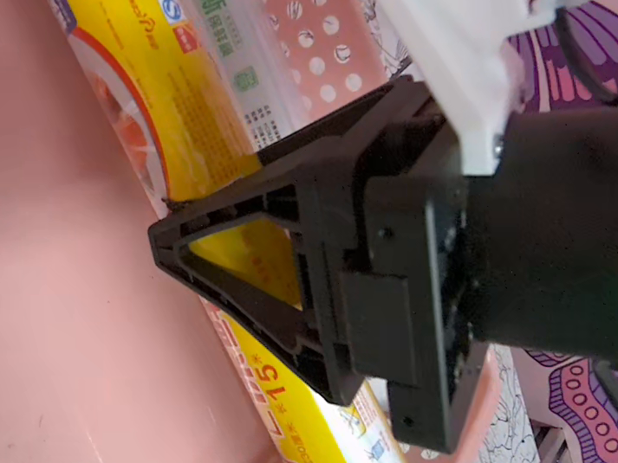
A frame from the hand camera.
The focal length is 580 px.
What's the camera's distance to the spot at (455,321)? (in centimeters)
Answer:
13.7
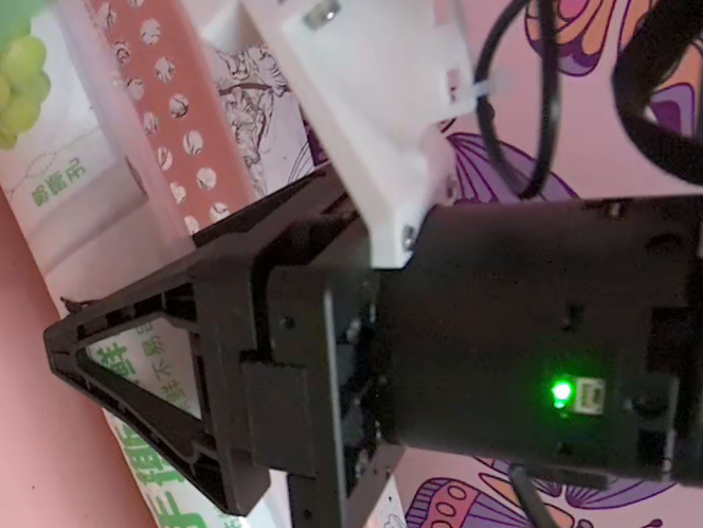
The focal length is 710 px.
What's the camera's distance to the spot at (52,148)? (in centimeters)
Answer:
20.4
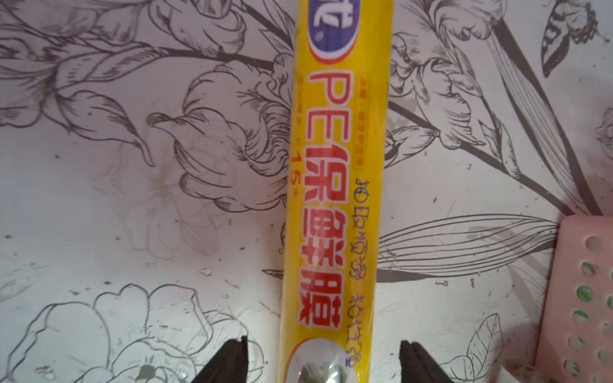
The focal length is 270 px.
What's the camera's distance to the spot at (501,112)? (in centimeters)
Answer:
15.9
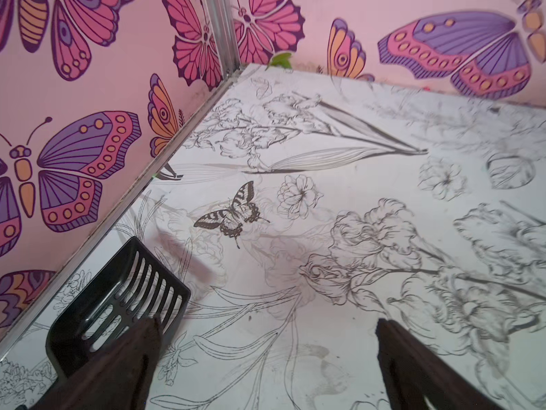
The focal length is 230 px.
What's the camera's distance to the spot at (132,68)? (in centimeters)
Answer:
33.0
